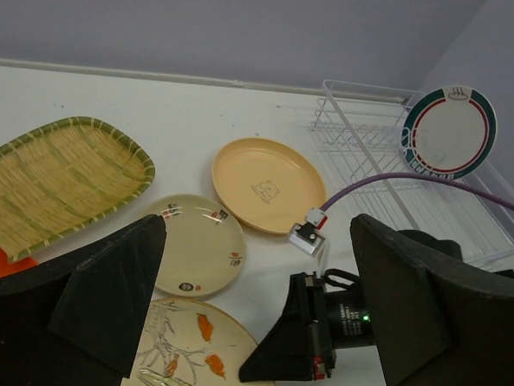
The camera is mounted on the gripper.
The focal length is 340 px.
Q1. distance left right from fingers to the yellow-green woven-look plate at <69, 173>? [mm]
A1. Left: 263 millimeters

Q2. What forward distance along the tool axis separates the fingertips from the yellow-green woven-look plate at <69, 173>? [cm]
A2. 21.3 centimeters

